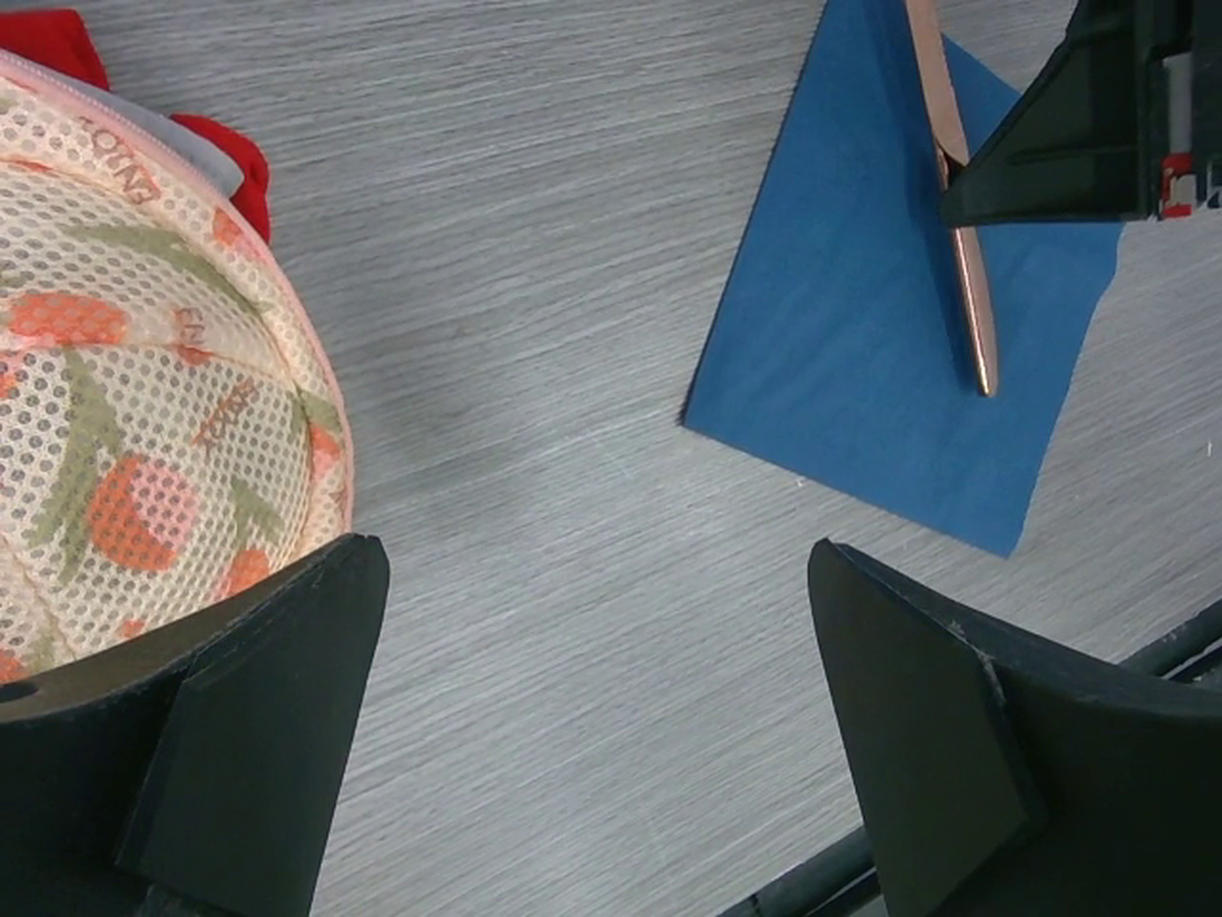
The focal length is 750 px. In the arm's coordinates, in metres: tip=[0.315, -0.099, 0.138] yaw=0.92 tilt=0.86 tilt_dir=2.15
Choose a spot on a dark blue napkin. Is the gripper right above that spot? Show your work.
Dark blue napkin: pixel (833, 377)
Spot straight below the gripper: (469, 486)
Error right in the picture ≈ 0.155 m
Error up in the picture ≈ 0.040 m
Picture right, in the arm's axes = (cos(yaw), sin(yaw)) = (cos(0.92), sin(0.92)) = (0.606, 0.796)
Picture up, in the arm's axes = (-sin(yaw), cos(yaw)) = (-0.796, 0.606)
Move = error right * picture right + error up * picture up = 0.155 * (0.606, 0.796) + 0.040 * (-0.796, 0.606) = (0.062, 0.148) m
Target = tip + move = (0.315, -0.099) + (0.062, 0.148) = (0.377, 0.049) m
Distance to move = sqrt(0.062^2 + 0.148^2) = 0.160 m
Lined up (within 0.02 m)? 0.160 >= 0.02, so no
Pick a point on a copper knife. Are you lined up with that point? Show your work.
Copper knife: pixel (951, 153)
Spot straight below the gripper: (469, 486)
Error right in the picture ≈ 0.199 m
Error up in the picture ≈ 0.133 m
Picture right, in the arm's axes = (cos(yaw), sin(yaw)) = (cos(0.92), sin(0.92)) = (0.606, 0.796)
Picture up, in the arm's axes = (-sin(yaw), cos(yaw)) = (-0.796, 0.606)
Move = error right * picture right + error up * picture up = 0.199 * (0.606, 0.796) + 0.133 * (-0.796, 0.606) = (0.015, 0.239) m
Target = tip + move = (0.315, -0.099) + (0.015, 0.239) = (0.330, 0.140) m
Distance to move = sqrt(0.015^2 + 0.239^2) = 0.239 m
Lined up (within 0.02 m)? 0.239 >= 0.02, so no
